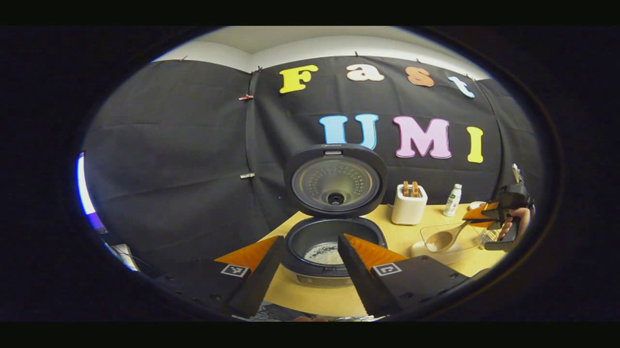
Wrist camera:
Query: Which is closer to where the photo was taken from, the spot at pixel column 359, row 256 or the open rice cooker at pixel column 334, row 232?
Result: The spot at pixel column 359, row 256
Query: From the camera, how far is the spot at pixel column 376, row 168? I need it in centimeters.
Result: 30.6 cm
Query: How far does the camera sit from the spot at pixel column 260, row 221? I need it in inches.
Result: 46.7 in
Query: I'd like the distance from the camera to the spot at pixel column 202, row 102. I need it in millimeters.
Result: 693 mm
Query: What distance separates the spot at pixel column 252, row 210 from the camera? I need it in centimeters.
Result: 114.6 cm
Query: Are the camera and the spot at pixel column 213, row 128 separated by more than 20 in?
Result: Yep
